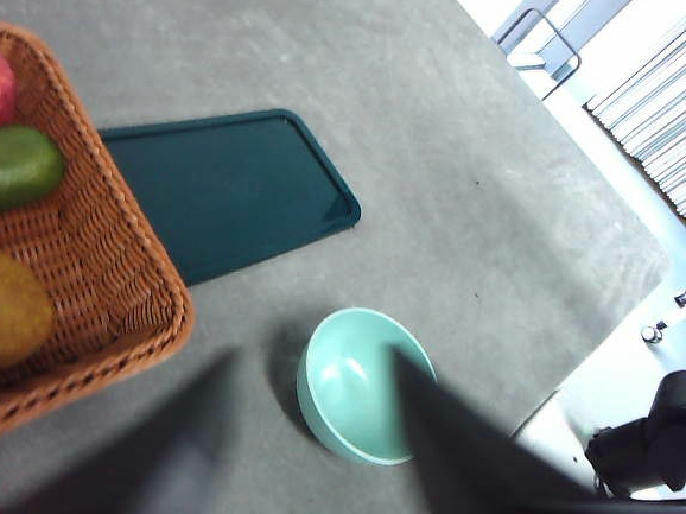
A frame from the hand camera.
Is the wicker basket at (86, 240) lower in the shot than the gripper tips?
No.
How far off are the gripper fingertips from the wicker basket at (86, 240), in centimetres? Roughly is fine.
About 31 centimetres.
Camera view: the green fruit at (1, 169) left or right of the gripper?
Left.
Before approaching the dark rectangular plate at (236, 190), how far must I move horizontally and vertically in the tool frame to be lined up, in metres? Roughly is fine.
Left: 0.08 metres, down: 0.07 metres.
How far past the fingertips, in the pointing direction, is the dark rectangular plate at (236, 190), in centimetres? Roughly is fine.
About 39 centimetres.
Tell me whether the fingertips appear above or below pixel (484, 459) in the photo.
Above.
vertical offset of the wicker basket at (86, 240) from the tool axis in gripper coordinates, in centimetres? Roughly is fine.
Down: 7 centimetres.
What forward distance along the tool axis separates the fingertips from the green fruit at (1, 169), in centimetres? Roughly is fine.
About 24 centimetres.
